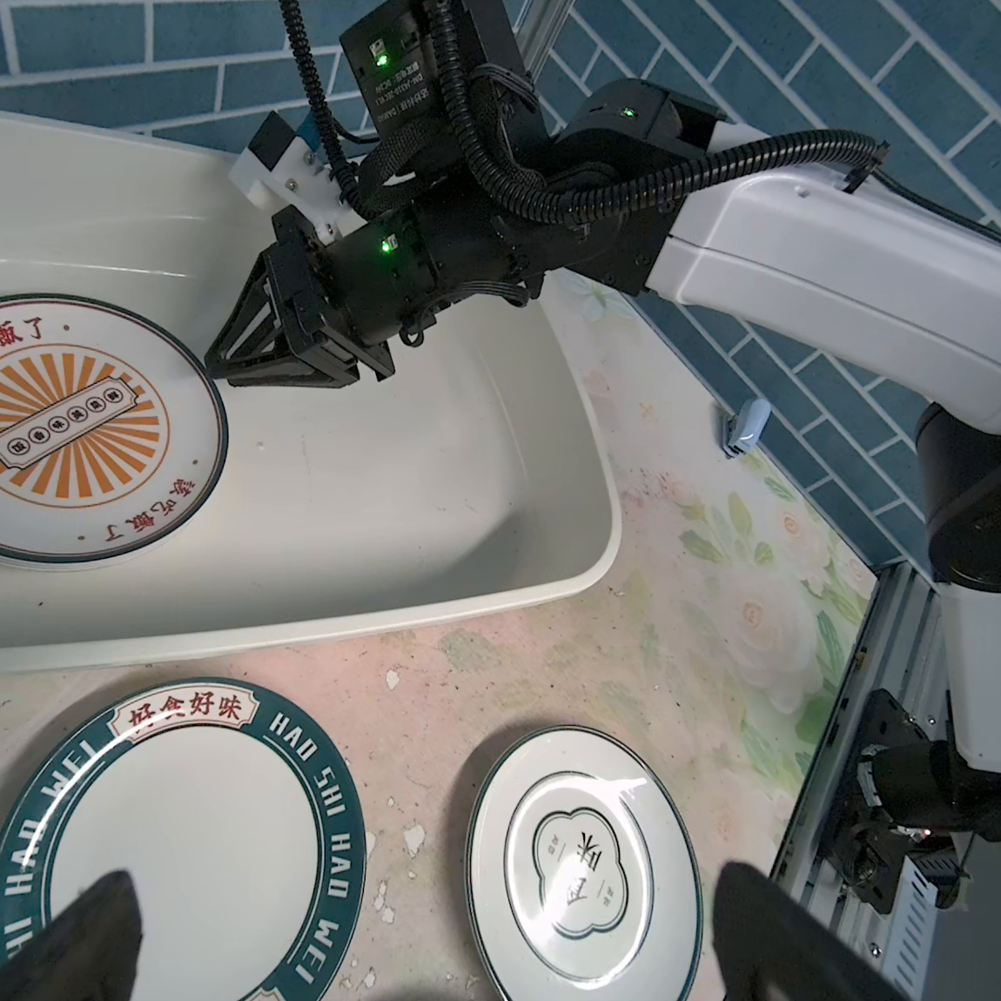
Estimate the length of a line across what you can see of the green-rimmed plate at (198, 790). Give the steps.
True size ≈ 18.0 cm
Edges: (25, 792), (357, 913)
Size in the image = √((357 - 25)² + (913 - 792)²) = 353 px
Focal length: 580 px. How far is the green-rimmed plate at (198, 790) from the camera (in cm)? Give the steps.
Depth = focal length × true size / size in the image = 580 × 18.0 / 353 = 29.6 cm
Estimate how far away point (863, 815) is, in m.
0.494
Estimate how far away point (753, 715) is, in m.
0.519
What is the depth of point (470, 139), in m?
0.249
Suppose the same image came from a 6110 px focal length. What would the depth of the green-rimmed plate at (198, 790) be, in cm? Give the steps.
Depth = focal length × true size / size in the image = 6110 × 18.0 / 353 = 311.6 cm
